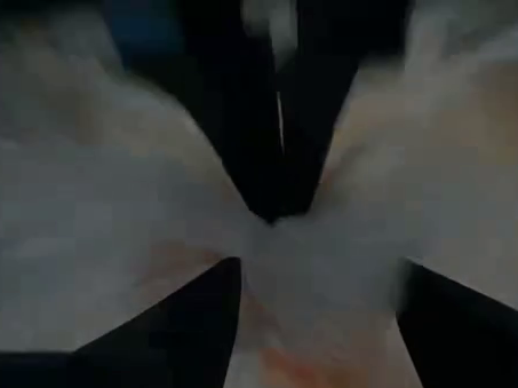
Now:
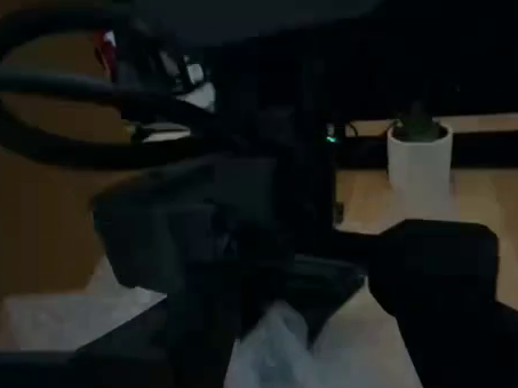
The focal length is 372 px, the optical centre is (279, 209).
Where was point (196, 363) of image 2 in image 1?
on the gripper
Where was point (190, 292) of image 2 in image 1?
on the gripper
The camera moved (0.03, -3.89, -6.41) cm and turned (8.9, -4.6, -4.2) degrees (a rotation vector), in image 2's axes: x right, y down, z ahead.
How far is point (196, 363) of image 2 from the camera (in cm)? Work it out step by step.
Same point in image 1: it moves with the camera, so can't triangulate
Depth ≈ 6.8 cm
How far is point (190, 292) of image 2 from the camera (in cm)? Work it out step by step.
Same point in image 1: it moves with the camera, so can't triangulate
Depth ≈ 8.0 cm
